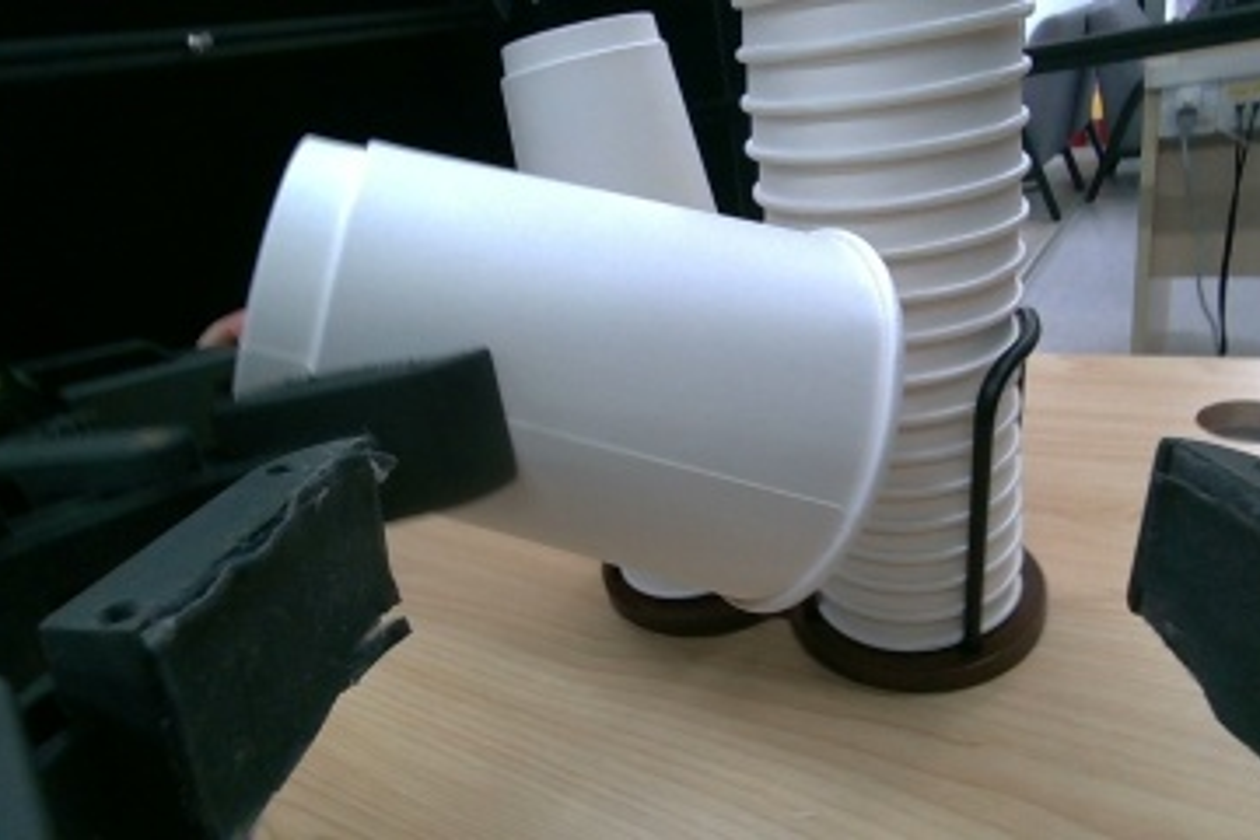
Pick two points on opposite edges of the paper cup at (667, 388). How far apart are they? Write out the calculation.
Actual span ≈ 11.1 cm
Edge pixels: (257, 286), (888, 443)
Apparent span = √((888 − 257)² + (443 − 286)²) = 650 px
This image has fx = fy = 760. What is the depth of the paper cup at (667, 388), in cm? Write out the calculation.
Distance from the camera = focal length × actual span / apparent span = 760 × 11.1 / 650 = 13.0 cm
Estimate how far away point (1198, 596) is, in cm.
8.2
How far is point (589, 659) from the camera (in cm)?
34.1
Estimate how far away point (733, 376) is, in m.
0.134
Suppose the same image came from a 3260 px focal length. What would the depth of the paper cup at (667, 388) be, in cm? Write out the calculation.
Distance from the camera = focal length × actual span / apparent span = 3260 × 11.1 / 650 = 55.7 cm
